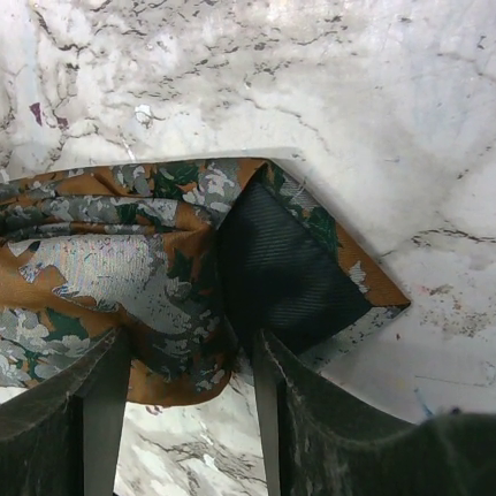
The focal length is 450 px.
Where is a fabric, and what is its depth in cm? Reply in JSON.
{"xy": [44, 261], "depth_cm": 13.6}
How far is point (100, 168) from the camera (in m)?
0.168
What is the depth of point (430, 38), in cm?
10.0
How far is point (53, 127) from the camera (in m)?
0.186
